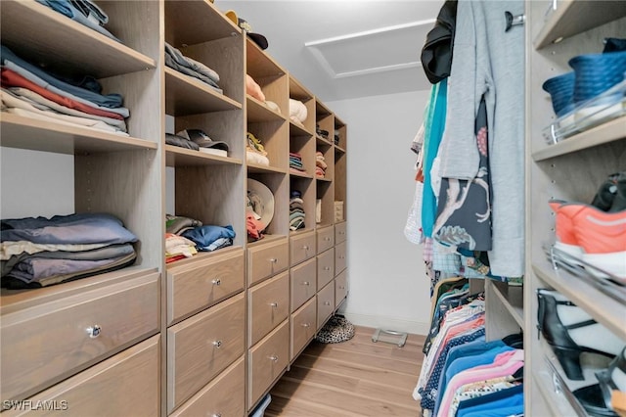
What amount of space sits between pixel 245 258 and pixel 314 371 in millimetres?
1316

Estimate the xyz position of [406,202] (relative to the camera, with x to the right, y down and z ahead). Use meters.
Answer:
(0.93, -0.06, 2.87)

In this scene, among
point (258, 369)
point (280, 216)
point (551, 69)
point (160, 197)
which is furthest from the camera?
point (280, 216)

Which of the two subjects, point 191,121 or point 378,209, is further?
point 378,209

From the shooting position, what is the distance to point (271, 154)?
180 cm

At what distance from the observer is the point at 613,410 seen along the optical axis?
475 mm

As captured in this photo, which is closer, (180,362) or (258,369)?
(180,362)

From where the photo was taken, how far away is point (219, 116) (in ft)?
4.53

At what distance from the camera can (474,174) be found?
0.71 m

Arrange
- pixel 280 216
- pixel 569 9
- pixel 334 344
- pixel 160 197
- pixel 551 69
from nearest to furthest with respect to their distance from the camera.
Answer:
pixel 569 9 → pixel 551 69 → pixel 160 197 → pixel 280 216 → pixel 334 344

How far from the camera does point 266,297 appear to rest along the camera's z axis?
58.7 inches

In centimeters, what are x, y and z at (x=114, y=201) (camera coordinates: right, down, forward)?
(-67, -2, 97)

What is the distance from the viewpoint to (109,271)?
2.73 feet

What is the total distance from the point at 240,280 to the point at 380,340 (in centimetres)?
192

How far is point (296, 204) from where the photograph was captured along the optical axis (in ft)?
6.97

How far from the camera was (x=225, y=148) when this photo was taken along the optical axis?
52.2 inches

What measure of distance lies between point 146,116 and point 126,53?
0.18 m

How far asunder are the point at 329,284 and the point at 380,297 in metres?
0.76

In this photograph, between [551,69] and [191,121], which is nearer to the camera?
[551,69]

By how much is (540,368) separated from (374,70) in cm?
222

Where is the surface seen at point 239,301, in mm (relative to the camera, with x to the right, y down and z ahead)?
(-324, 410, 1263)

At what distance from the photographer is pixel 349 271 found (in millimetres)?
3098

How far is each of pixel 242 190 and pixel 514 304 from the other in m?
1.12
